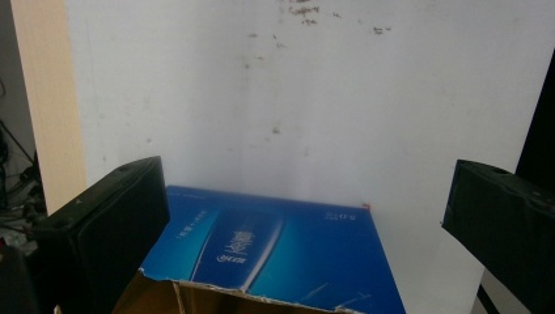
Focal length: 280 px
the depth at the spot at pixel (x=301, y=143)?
12.4 in
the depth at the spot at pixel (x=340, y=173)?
12.5 in
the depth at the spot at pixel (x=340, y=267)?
8.7 in
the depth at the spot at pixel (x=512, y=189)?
2.8 in
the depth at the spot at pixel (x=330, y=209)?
12.4 in
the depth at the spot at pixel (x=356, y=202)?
12.8 in
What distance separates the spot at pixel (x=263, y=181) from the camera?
13.1 in
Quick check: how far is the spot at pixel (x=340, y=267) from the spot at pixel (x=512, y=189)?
6.7 in
